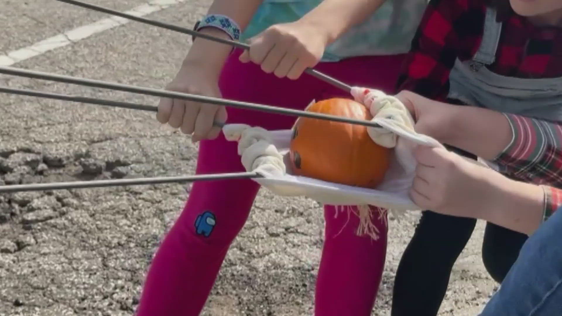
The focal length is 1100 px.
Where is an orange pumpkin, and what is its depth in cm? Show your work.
Position in the image: (337, 146)
Edge pixels: (295, 123), (385, 171)
Apparent size = sqrt((385 - 295)^2 + (171 - 123)^2) = 102 px
Real size: about 12.1 cm
Depth = focal length * real size / apparent size = 1100 * 12.1 / 102 = 130.5 cm
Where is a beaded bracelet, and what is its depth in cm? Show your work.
Position in the image: (219, 25)
Edge pixels: (198, 21), (239, 28)
Apparent size = sqrt((239 - 198)^2 + (28 - 21)^2) = 42 px
Real size: about 5.5 cm
Depth = focal length * real size / apparent size = 1100 * 5.5 / 42 = 144.0 cm
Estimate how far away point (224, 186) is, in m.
1.524
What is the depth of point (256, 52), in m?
1.333
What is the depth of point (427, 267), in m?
1.651
